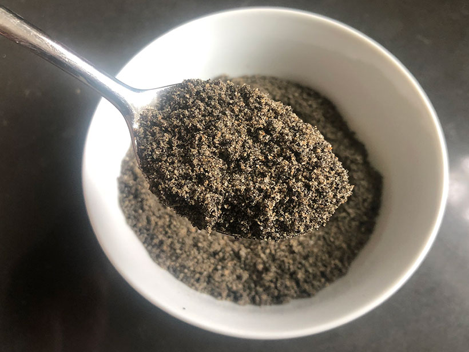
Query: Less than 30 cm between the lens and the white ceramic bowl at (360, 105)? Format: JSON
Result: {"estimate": true}
